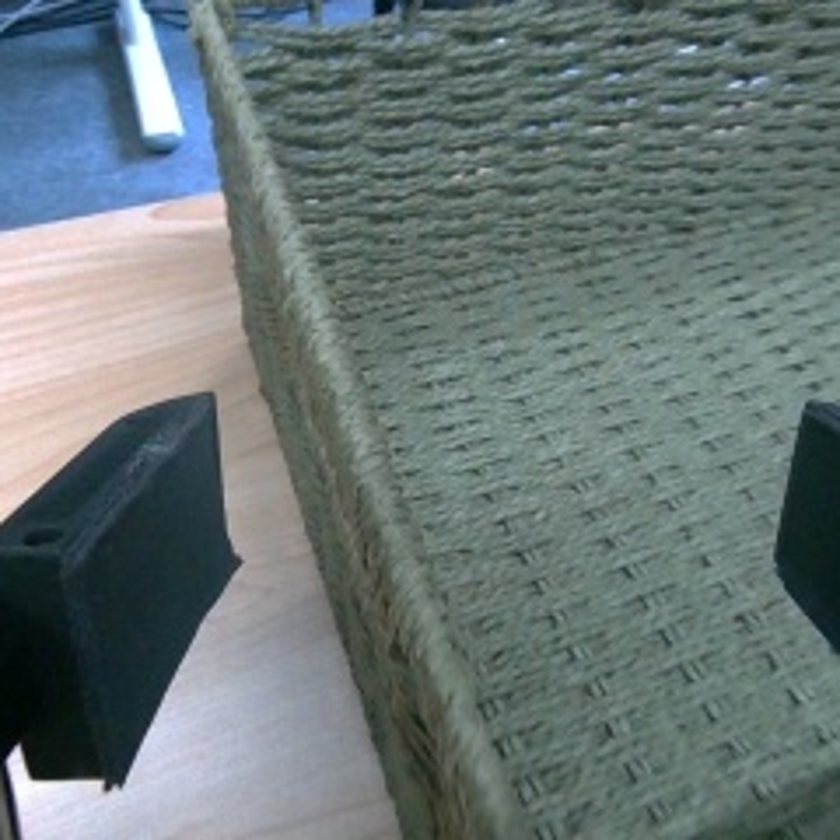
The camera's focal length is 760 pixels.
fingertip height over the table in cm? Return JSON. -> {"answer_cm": 11.3}
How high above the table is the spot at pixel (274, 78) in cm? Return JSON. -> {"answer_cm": 9.7}
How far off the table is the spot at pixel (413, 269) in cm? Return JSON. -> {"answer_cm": 1.8}
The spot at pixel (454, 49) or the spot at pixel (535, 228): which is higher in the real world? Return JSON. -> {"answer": "spot at pixel (454, 49)"}
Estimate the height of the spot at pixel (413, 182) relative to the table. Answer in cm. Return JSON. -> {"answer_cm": 5.6}
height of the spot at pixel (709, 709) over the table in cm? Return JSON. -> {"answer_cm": 0.0}
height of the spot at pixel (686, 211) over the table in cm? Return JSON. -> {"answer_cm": 1.9}
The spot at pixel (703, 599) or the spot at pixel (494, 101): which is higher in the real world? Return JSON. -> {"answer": "spot at pixel (494, 101)"}
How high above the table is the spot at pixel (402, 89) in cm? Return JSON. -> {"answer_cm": 8.8}
